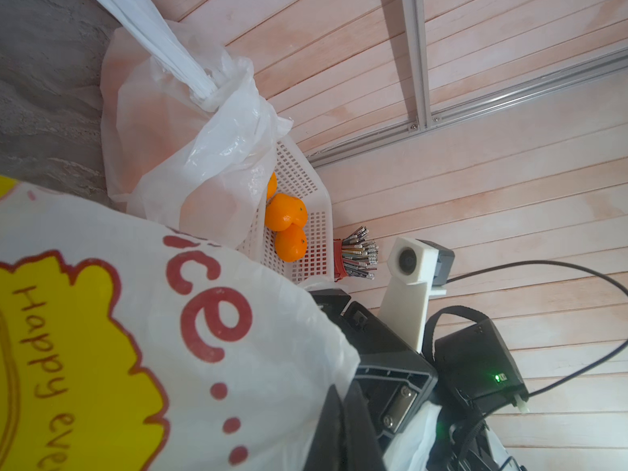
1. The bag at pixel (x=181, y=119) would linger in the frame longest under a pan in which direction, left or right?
left
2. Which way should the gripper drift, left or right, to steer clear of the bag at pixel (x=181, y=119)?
right
